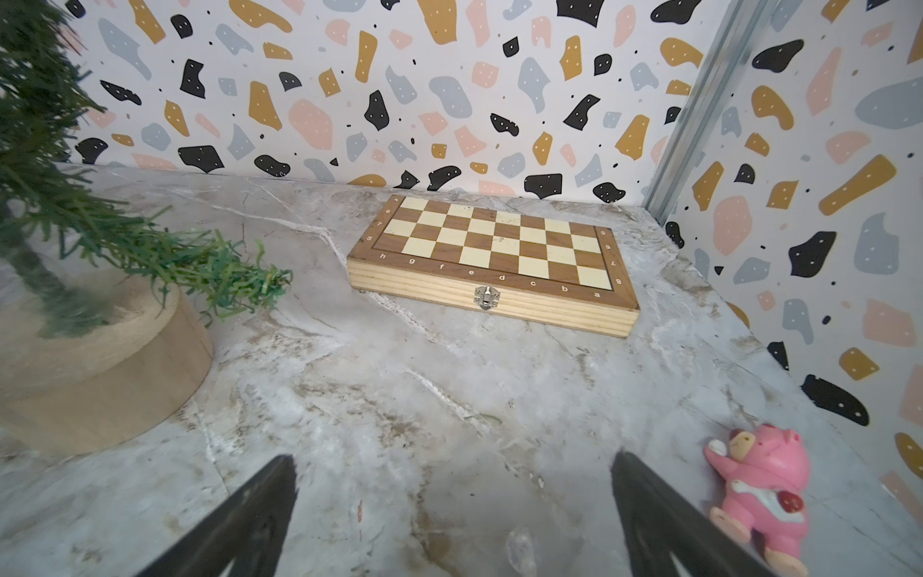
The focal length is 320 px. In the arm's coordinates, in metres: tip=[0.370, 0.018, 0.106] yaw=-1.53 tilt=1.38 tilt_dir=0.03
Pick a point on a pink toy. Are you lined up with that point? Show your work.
Pink toy: at (764, 489)
Where the gripper would land if lowered vertically: (441, 570)
Error right in the picture: about 0.161 m
Error up in the picture: about 0.029 m
Picture right, in the arm's axes = (cos(yaw), sin(yaw)) = (cos(-1.53), sin(-1.53)) = (0.041, -0.999)
Picture up, in the arm's axes = (-sin(yaw), cos(yaw)) = (0.999, 0.041)
Move = error right * picture right + error up * picture up = 0.161 * (0.041, -0.999) + 0.029 * (0.999, 0.041) = (0.036, -0.160) m
Goal = tip + move = (0.370, 0.018) + (0.036, -0.160) = (0.406, -0.142) m
Distance to move = sqrt(0.036^2 + (-0.160)^2) = 0.164 m
Lined up (within 0.02 m)? 0.164 >= 0.02, so no
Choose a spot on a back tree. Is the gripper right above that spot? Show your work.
Back tree: at (175, 265)
Where the gripper would land if lowered vertically: (441, 570)
Error right in the picture: about -0.125 m
Error up in the picture: about 0.071 m
Picture right, in the arm's axes = (cos(yaw), sin(yaw)) = (cos(-1.53), sin(-1.53)) = (0.041, -0.999)
Picture up, in the arm's axes = (-sin(yaw), cos(yaw)) = (0.999, 0.041)
Move = error right * picture right + error up * picture up = -0.125 * (0.041, -0.999) + 0.071 * (0.999, 0.041) = (0.066, 0.128) m
Goal = tip + move = (0.370, 0.018) + (0.066, 0.128) = (0.436, 0.146) m
Distance to move = sqrt(0.066^2 + 0.128^2) = 0.144 m
Lined up (within 0.02 m)? 0.144 >= 0.02, so no
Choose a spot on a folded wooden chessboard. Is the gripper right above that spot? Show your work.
Folded wooden chessboard: at (495, 256)
Where the gripper would land if lowered vertically: (441, 570)
Error right in the picture: about 0.037 m
Error up in the picture: about 0.200 m
Picture right, in the arm's axes = (cos(yaw), sin(yaw)) = (cos(-1.53), sin(-1.53)) = (0.041, -0.999)
Picture up, in the arm's axes = (-sin(yaw), cos(yaw)) = (0.999, 0.041)
Move = error right * picture right + error up * picture up = 0.037 * (0.041, -0.999) + 0.200 * (0.999, 0.041) = (0.201, -0.029) m
Goal = tip + move = (0.370, 0.018) + (0.201, -0.029) = (0.571, -0.011) m
Distance to move = sqrt(0.201^2 + (-0.029)^2) = 0.203 m
Lined up (within 0.02 m)? 0.203 >= 0.02, so no
